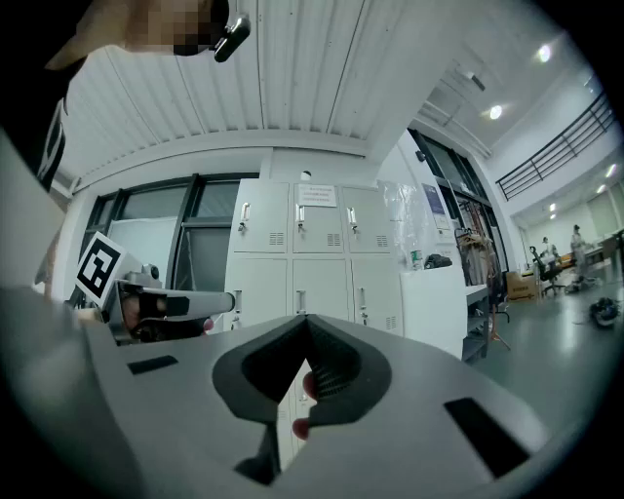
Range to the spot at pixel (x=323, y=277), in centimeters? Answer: about 69.3 cm
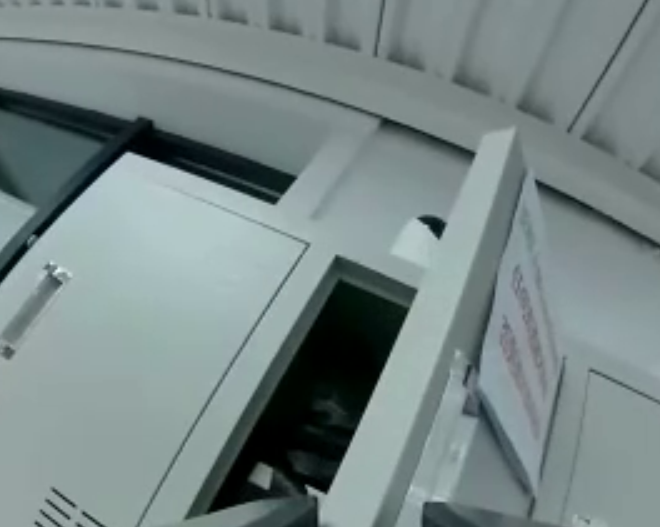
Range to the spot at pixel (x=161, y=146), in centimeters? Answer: about 167.9 cm
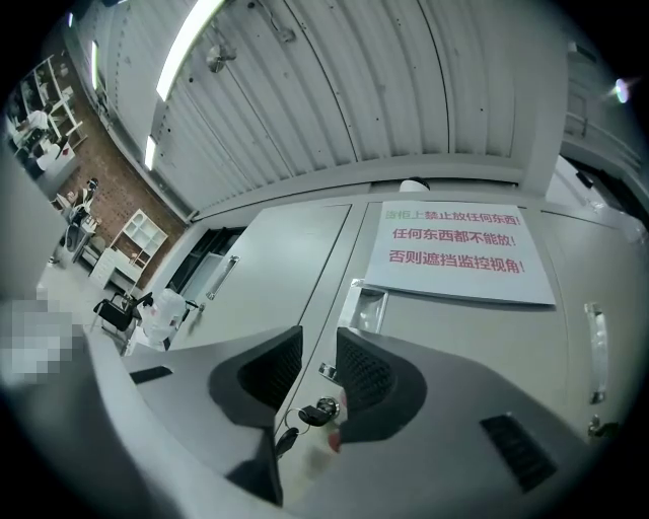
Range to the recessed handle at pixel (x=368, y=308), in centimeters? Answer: about 14.5 cm
